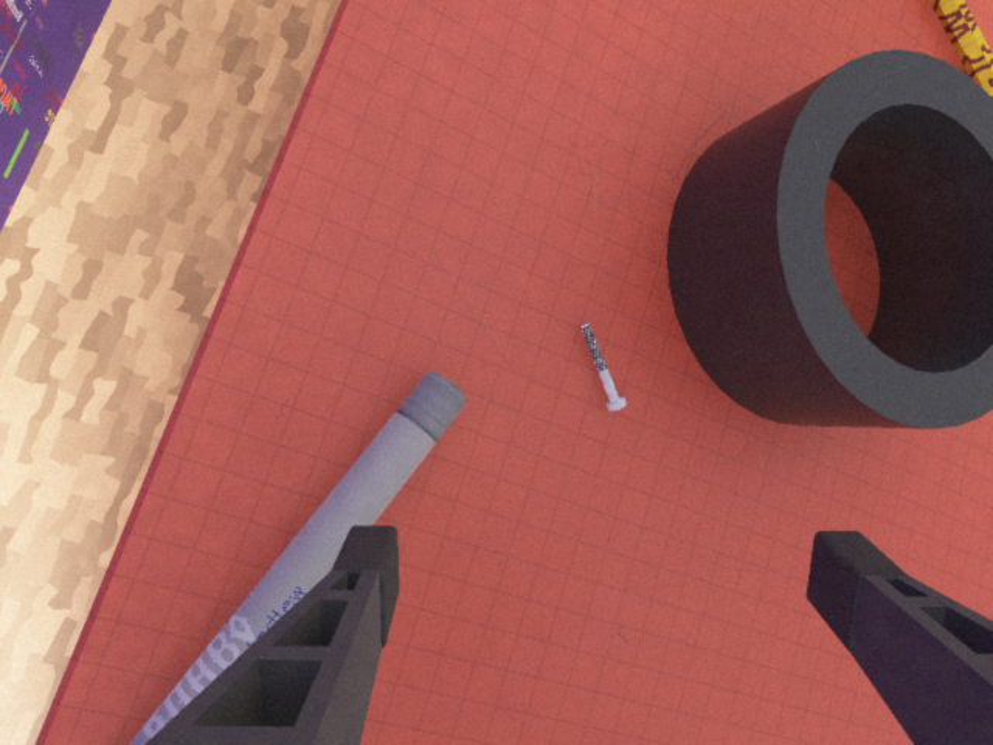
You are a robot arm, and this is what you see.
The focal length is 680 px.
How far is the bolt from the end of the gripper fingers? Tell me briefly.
Looks like 77 mm.
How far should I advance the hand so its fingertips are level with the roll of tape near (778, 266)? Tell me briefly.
Looks like 52 mm.
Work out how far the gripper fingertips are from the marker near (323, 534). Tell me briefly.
roughly 69 mm
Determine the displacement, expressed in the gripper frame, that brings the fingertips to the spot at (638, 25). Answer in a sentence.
The move is 24 mm to the right, 126 mm up and 115 mm forward.
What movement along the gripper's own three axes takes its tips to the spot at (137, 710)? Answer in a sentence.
The fingertips need to go 106 mm to the left, 45 mm down and 13 mm forward.
